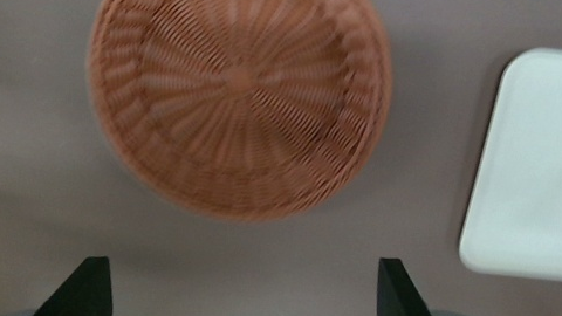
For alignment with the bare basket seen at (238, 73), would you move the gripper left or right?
Confirmed: left.
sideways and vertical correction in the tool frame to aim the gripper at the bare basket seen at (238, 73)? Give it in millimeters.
Move 32 millimeters to the left and 48 millimeters up.
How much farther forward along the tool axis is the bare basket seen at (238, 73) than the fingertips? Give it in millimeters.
It's 329 millimeters.
